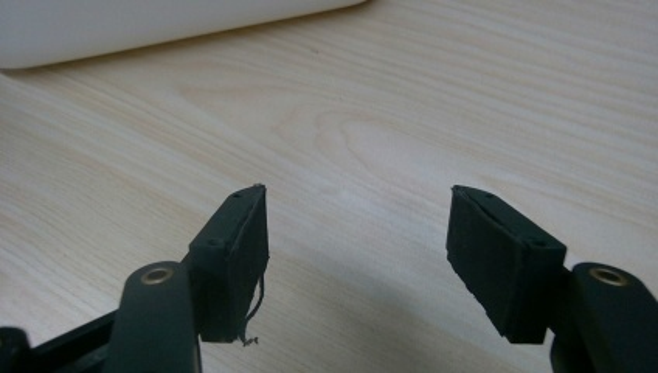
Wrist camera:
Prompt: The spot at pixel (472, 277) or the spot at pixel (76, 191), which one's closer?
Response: spot at pixel (472, 277)

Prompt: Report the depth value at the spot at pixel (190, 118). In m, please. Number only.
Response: 0.170

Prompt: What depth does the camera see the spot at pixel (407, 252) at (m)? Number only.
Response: 0.136

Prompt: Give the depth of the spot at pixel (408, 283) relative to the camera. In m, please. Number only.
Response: 0.130

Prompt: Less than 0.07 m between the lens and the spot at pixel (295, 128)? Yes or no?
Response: No.

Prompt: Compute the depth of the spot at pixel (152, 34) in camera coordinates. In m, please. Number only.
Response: 0.177

